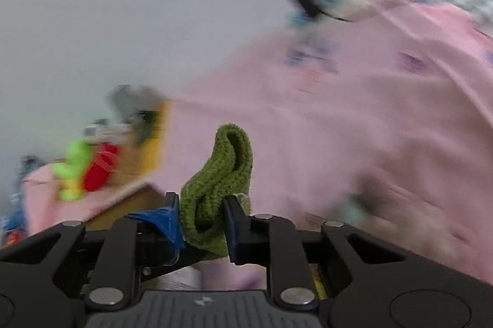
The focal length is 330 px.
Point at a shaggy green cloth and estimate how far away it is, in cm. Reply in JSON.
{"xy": [224, 175], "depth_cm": 15.2}
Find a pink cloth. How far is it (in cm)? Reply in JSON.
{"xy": [397, 93], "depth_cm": 36.9}
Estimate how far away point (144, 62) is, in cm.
78.2
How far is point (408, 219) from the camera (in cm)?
22.0
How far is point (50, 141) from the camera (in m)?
0.96
